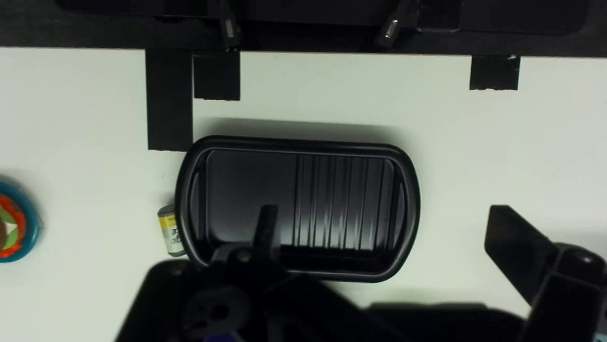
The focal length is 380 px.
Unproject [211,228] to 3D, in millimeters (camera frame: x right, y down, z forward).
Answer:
(-107, 67, 448)

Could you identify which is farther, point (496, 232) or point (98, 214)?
point (98, 214)

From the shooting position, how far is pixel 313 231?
44.6 centimetres

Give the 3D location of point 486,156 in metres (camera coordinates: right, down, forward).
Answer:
(0.199, -0.016, 0.416)

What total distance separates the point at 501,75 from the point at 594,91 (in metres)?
0.097

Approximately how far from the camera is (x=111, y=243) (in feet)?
1.497

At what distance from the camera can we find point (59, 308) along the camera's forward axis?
0.477 metres

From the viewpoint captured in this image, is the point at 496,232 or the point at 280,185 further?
the point at 280,185

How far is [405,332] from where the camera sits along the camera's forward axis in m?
0.081

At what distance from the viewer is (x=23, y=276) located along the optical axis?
46.9 cm

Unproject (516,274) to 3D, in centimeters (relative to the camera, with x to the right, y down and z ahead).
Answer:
(7.6, 3.7, 13.7)

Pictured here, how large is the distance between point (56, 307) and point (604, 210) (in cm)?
65.0

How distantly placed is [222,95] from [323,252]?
21.1cm

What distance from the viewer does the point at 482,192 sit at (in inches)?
16.70

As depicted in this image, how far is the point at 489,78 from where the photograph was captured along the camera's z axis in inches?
15.68

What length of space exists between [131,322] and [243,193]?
0.349m

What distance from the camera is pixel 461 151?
1.367 ft

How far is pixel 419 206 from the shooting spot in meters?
0.412

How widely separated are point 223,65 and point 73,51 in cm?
16.1

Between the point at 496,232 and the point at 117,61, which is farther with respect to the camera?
the point at 117,61

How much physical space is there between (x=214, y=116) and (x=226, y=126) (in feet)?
0.055
